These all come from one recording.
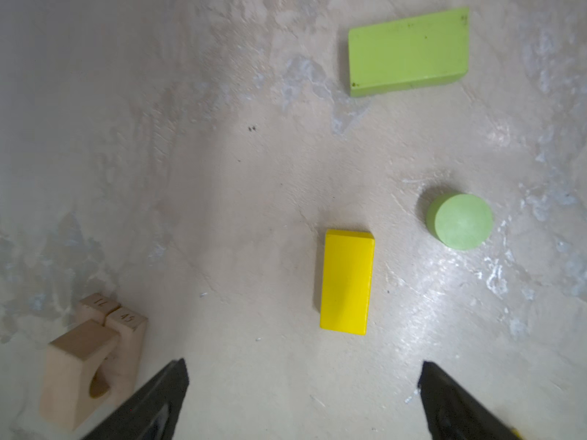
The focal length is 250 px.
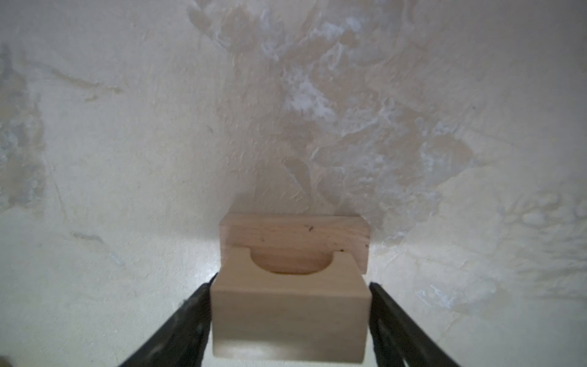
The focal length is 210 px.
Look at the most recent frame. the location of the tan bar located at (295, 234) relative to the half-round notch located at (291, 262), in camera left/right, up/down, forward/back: 0.2 centimetres to the right, 1.4 centimetres up and 0.3 centimetres back
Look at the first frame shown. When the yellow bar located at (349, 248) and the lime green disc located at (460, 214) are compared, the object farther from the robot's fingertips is the lime green disc.
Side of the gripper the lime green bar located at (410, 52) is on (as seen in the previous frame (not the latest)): right
